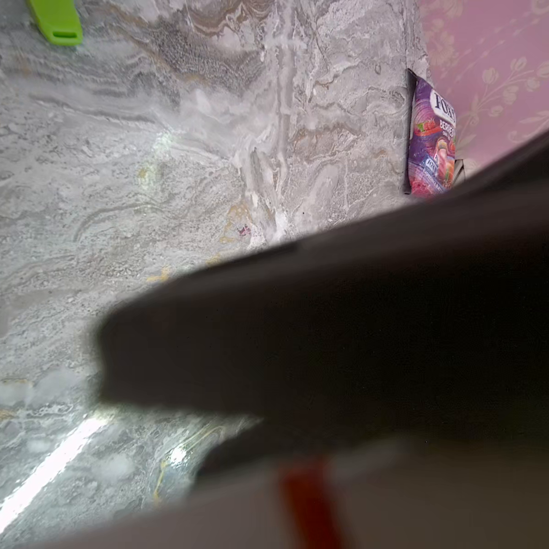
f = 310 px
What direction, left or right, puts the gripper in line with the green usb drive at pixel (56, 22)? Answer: left
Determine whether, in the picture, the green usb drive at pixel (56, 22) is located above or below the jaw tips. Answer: above
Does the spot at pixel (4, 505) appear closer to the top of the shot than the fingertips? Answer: no
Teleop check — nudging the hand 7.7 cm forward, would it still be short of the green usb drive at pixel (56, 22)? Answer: yes
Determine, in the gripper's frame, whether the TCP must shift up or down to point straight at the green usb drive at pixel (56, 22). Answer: up
